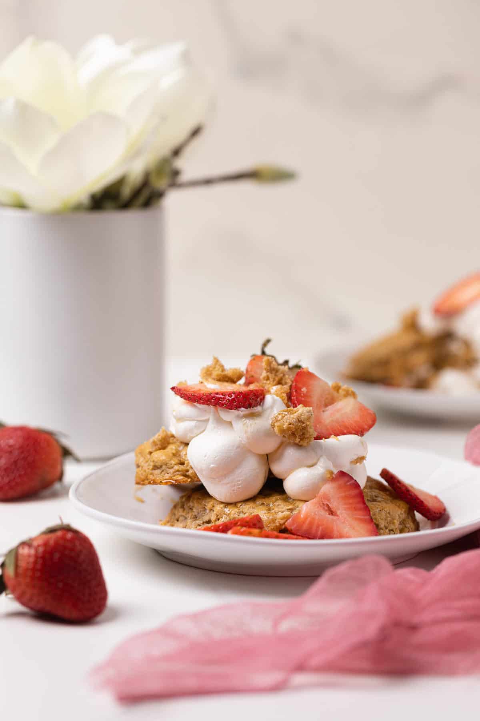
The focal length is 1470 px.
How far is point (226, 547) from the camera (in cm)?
57.6
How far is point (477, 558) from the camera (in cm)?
55.8
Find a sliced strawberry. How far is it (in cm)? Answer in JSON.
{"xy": [335, 512], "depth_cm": 61.0}
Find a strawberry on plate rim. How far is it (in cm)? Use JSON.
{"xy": [415, 497], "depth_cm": 64.8}
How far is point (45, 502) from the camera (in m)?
0.761
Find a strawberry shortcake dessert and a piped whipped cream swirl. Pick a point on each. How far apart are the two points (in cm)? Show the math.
Strawberry shortcake dessert: pixel (275, 458), depth ≈ 63.0 cm
Piped whipped cream swirl: pixel (250, 447), depth ≈ 62.6 cm
Gap across the image ≈ 1.2 cm
Depth gap = 63.0 − 62.6 = 0.4 cm
Straight-line distance = √(gap across the image² + depth gap²) = √(1.2² + 0.4²) = 1.3 cm
